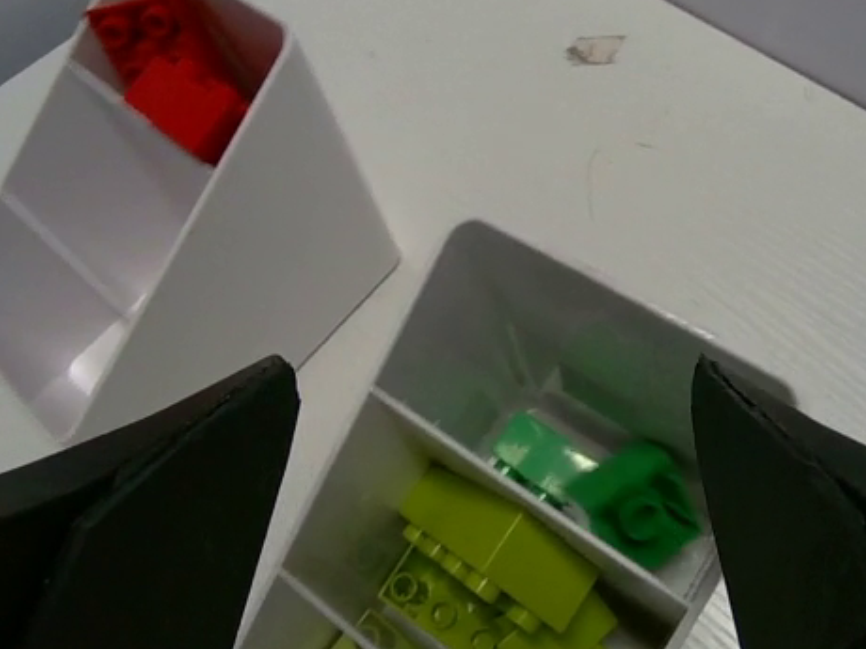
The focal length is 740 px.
To drag the small green lego at (633, 499) toward the middle of the image, which side of it do you hold, left or right? Answer: Left.
If the arm must stay on the far side of the small green lego at (633, 499) from the green brick at (433, 599), which side of the small green lego at (633, 499) should it be on, right or left? Answer: Right.
